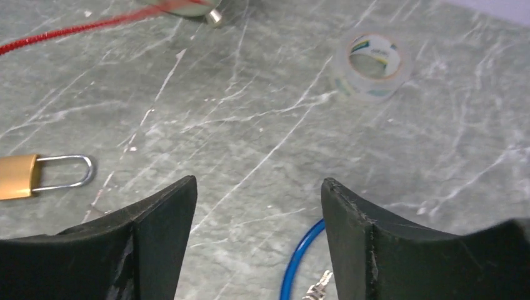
Question: If the lock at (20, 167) tows the tape roll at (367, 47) behind it, which way is the pair heading in the image, right or left?
Answer: left

Question: Picture a shutter sliding up over the image from the bottom. Which gets covered first: the tape roll or the lock?
Answer: the lock

Question: If I want a cropped picture showing the lock without the tape roll, should I cut from the right or left side?
Answer: right

Question: To drag a selection box from the center of the lock to the center of the tape roll in top-origin pixel coordinates, would the y displacement be positive or negative?
Answer: negative

